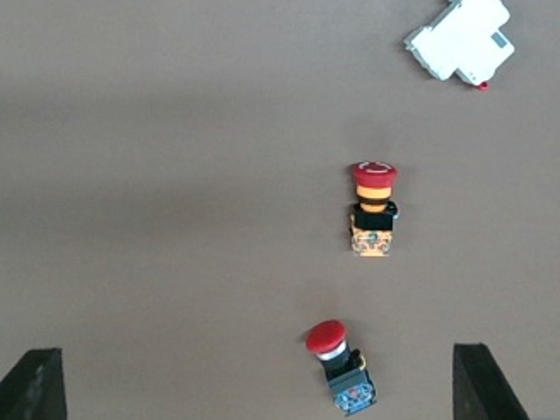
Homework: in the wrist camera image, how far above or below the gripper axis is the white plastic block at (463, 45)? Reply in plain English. Relative to where the jaws point in the wrist view, the white plastic block at (463, 45) is 7.4 centimeters up.
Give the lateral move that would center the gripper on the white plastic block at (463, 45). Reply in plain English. Relative to the jaws, the side-to-side position of the white plastic block at (463, 45) is 14.7 centimeters to the right.
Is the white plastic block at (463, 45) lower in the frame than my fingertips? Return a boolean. False.
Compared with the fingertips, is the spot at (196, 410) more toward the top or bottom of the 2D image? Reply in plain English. The spot at (196, 410) is nearer the bottom of the 2D image than the fingertips.
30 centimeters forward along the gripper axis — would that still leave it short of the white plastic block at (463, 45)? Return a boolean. true
